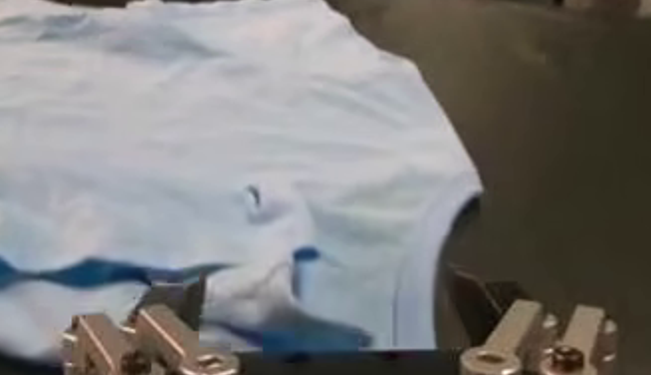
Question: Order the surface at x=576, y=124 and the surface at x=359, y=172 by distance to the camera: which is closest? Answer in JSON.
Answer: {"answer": "surface at x=359, y=172"}

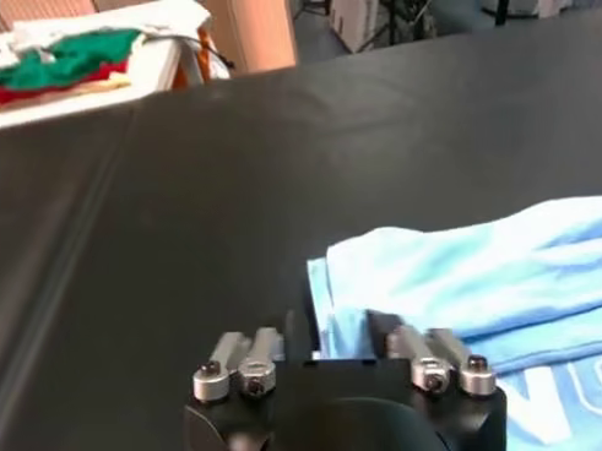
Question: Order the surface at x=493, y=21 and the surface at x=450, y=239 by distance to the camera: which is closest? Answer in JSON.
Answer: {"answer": "surface at x=450, y=239"}

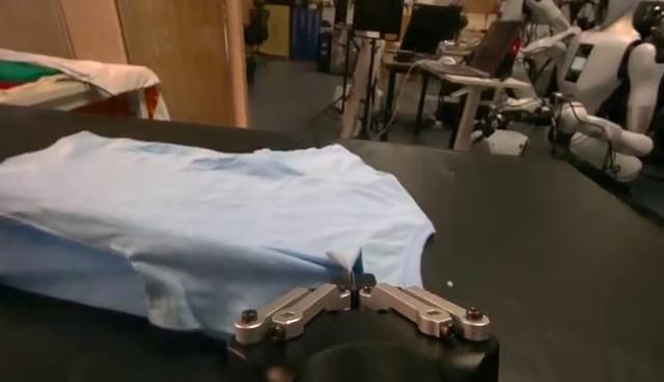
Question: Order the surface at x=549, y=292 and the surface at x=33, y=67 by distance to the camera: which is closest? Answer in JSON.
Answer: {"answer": "surface at x=549, y=292"}

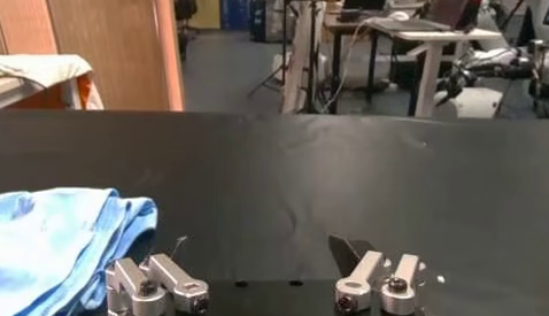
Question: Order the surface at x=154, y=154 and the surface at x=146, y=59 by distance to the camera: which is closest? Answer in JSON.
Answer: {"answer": "surface at x=154, y=154"}

